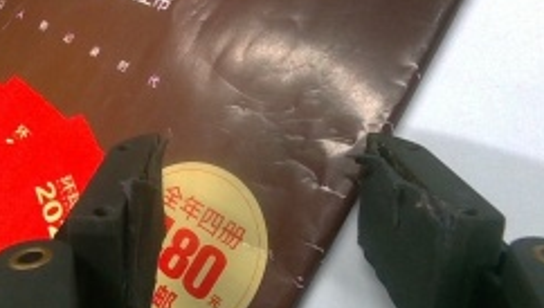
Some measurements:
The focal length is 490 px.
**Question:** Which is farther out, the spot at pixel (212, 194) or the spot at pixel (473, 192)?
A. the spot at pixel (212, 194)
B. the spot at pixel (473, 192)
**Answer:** A. the spot at pixel (212, 194)

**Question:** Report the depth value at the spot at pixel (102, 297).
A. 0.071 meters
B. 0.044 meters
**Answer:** A. 0.071 meters

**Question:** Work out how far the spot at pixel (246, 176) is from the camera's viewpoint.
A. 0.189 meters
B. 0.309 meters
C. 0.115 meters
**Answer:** C. 0.115 meters

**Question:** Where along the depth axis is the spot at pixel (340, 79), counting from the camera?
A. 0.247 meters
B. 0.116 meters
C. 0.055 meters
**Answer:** B. 0.116 meters

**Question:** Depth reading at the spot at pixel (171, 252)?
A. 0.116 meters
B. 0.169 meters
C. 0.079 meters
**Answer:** A. 0.116 meters

